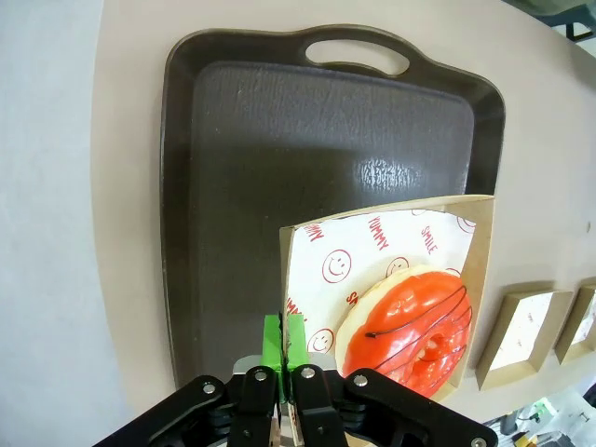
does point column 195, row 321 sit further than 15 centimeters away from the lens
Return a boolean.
true
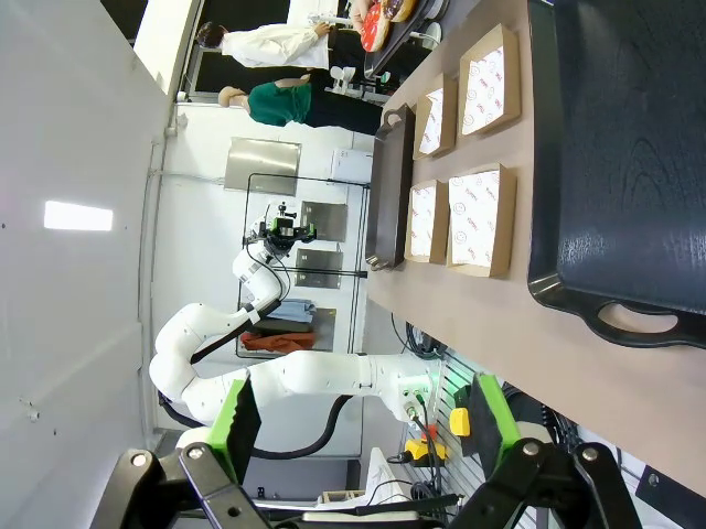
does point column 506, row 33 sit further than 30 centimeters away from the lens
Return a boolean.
true
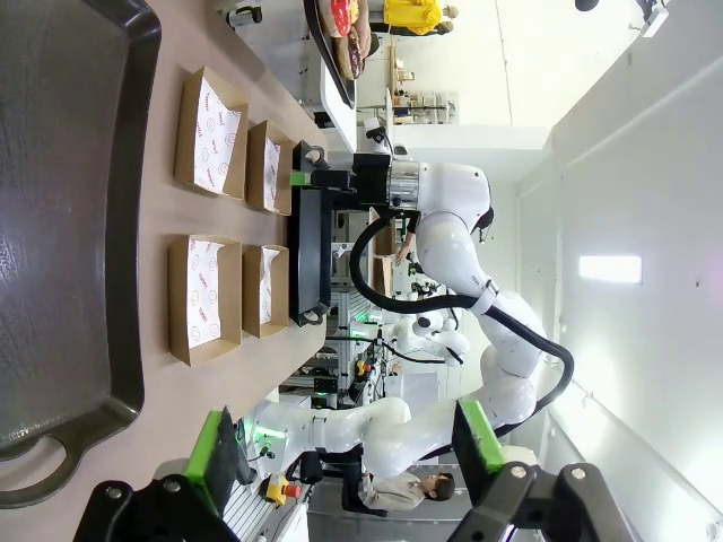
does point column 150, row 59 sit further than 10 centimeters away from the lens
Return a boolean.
true
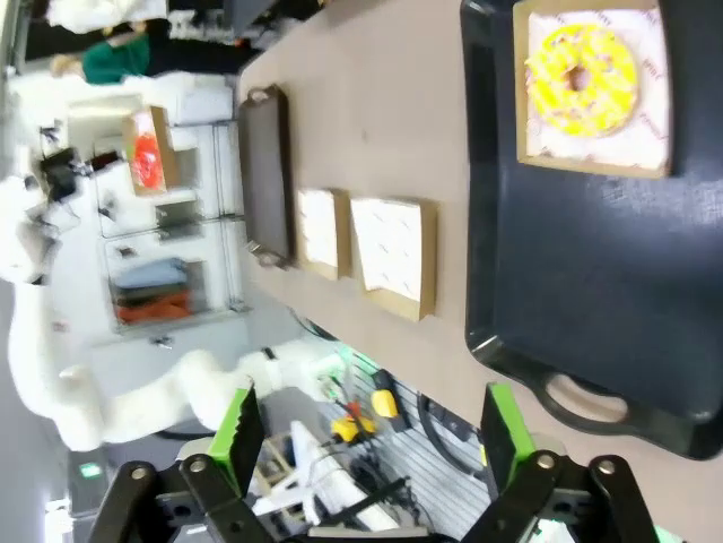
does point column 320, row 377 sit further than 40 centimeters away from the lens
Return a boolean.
true
